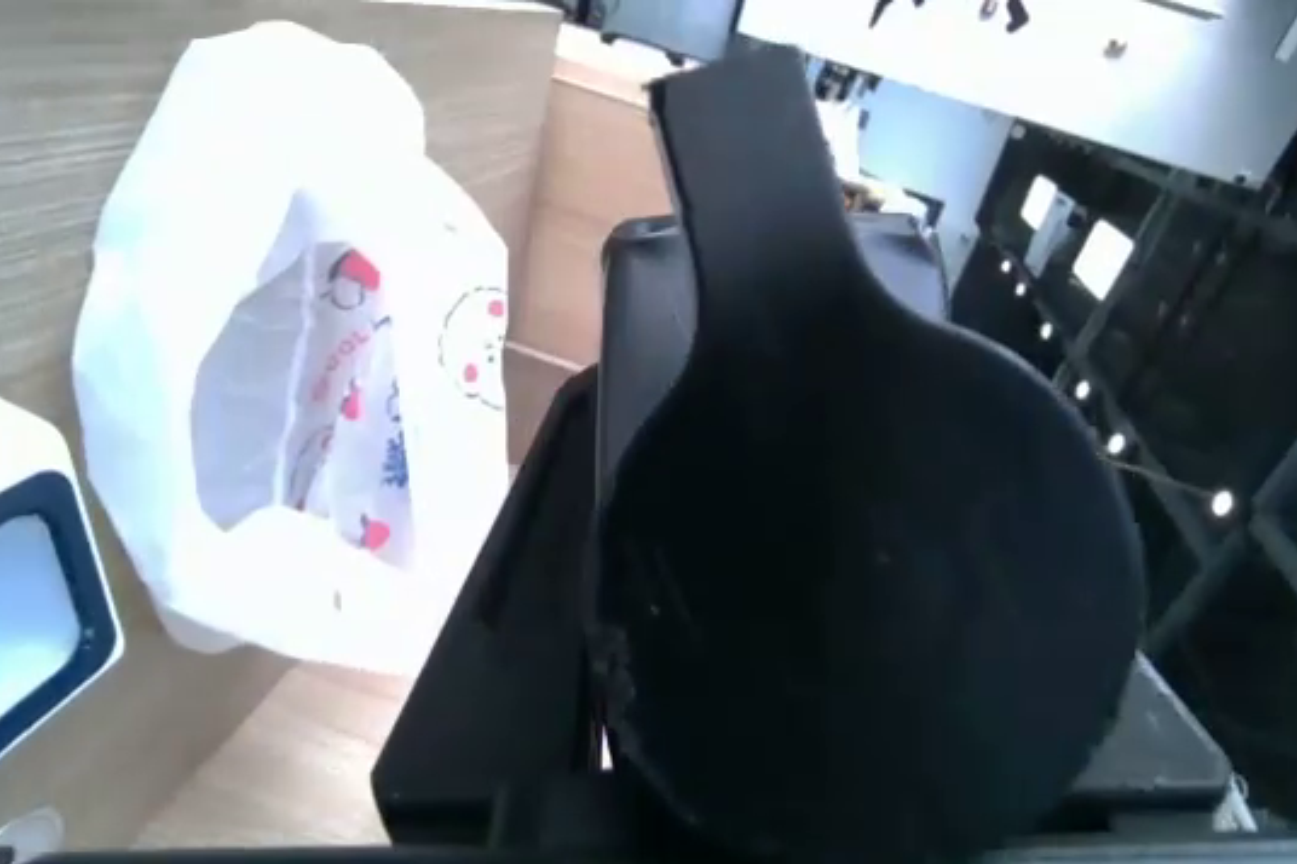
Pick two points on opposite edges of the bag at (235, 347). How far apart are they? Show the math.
Physical size ≈ 20.0 cm
Edges: (76, 347), (502, 347)
Size in pixels = 502 - 76 = 426 px
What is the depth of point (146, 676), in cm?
44.3
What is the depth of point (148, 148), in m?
0.316
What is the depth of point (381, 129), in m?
0.389
